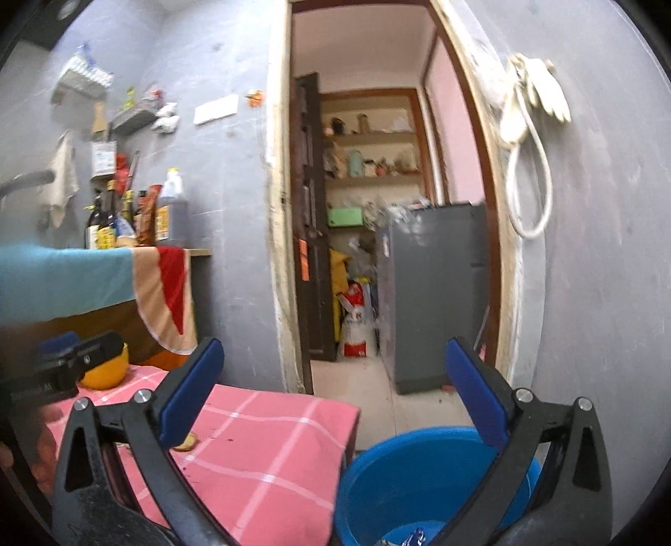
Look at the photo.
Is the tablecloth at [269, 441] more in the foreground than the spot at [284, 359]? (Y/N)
Y.
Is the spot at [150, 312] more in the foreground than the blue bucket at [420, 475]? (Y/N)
N.
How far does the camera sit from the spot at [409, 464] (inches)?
12.0 in.
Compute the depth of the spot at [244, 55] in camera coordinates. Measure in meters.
0.693 m.
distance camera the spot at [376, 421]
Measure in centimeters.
90.8 cm.
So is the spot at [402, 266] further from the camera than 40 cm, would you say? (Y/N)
Y.
